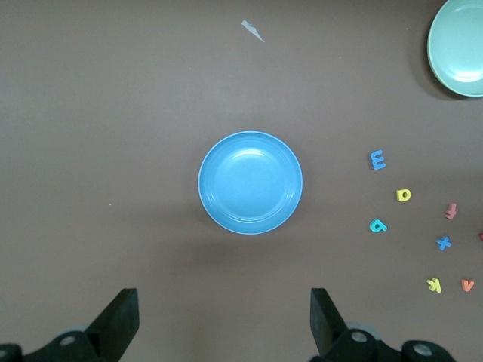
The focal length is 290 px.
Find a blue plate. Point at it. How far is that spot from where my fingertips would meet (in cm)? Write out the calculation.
Where the fingertips would meet: at (225, 294), depth ≈ 16.4 cm
Blue plate: at (250, 173), depth ≈ 57.2 cm
Forward = object depth − fingertip depth = 57.2 − 16.4 = 40.8 cm
Right of the fingertips ≈ 2.4 cm
Down from the fingertips ≈ -8.4 cm
Distance = √(forward² + right² + down²) = √(40.8² + 2.4² + (-8.4)²) = 41.7 cm
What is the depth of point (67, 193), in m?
0.566
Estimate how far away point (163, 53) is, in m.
0.540
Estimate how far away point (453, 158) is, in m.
0.590
